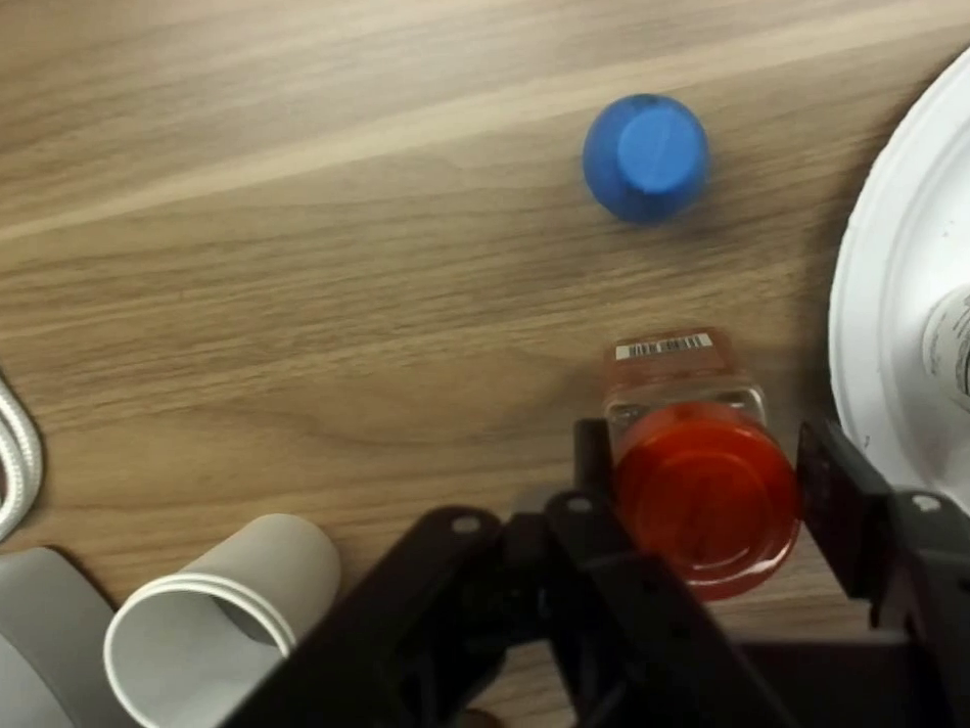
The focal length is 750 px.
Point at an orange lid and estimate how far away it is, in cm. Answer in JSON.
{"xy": [706, 491], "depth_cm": 16.2}
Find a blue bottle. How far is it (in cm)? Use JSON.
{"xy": [647, 146], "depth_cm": 14.6}
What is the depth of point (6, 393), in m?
0.286
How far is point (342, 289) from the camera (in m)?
0.270
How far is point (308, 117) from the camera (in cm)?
25.6
